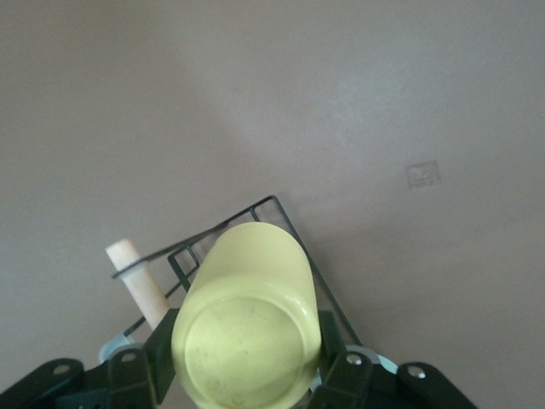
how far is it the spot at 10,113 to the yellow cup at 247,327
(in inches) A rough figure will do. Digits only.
16
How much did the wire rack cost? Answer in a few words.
Can't tell from the photo.
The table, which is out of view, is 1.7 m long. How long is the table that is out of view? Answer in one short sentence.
The table is 1.7 m long.
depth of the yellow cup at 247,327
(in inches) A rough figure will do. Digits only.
5
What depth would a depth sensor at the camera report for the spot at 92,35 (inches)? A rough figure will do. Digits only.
14
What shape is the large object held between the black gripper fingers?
It is roughly cylindrical, with a round end facing the camera.
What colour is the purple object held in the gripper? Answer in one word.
Yellow
